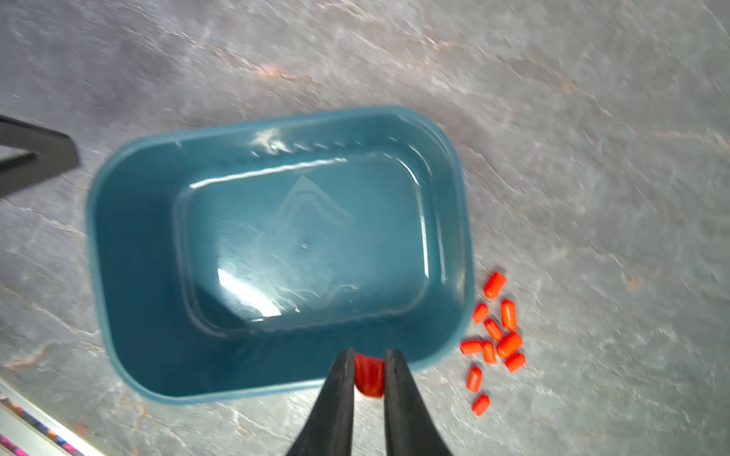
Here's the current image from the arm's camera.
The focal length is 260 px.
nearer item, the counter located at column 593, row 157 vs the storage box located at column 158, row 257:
The storage box
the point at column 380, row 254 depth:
23.1 centimetres
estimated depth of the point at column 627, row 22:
23.5 centimetres
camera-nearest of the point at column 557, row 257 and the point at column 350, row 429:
The point at column 350, row 429
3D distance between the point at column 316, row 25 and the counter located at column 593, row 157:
27.7 centimetres
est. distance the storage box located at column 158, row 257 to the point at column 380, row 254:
18.1 centimetres
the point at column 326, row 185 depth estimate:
22.8 centimetres
